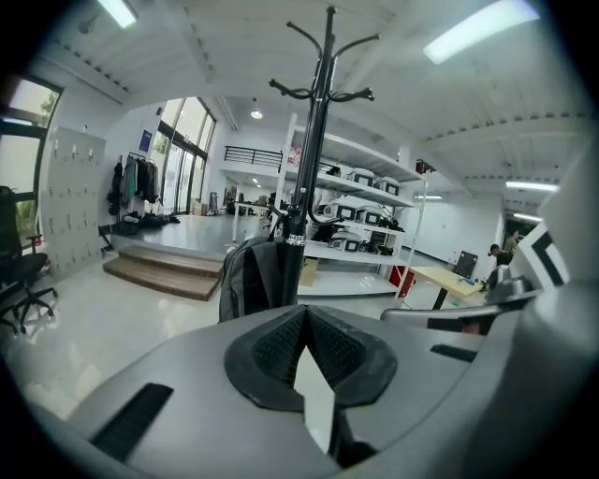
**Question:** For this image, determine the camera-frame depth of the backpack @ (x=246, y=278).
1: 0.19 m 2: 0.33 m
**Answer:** 2

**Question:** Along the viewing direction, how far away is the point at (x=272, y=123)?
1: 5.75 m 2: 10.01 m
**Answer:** 1

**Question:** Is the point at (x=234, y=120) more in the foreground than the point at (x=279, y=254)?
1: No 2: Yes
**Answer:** 1

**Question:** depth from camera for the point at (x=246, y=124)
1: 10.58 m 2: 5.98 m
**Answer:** 2

